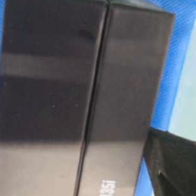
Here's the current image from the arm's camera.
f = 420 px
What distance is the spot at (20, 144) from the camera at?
I'd estimate 0.141 m.
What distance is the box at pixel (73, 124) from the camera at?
I'd estimate 0.140 m.
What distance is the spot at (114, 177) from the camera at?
I'd estimate 0.150 m.
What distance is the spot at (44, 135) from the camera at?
I'd estimate 0.140 m.
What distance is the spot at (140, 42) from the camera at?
I'd estimate 0.133 m.
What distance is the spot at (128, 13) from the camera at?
I'd estimate 0.129 m.
